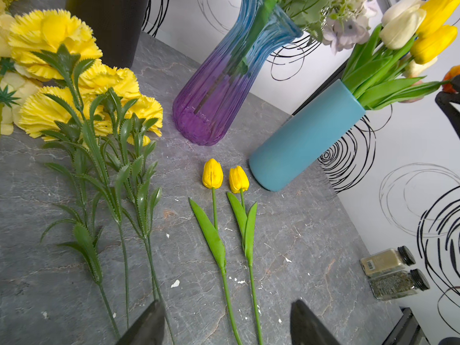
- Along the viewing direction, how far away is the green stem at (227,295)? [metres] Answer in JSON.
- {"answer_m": 0.261}
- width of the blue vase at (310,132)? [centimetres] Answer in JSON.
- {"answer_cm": 8.4}
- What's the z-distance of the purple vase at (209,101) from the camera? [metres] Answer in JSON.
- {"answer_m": 0.331}
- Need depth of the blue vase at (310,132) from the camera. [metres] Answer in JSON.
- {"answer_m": 0.363}
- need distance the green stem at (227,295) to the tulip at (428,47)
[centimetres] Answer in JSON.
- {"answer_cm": 39.8}
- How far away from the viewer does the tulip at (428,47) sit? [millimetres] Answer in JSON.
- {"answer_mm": 273}
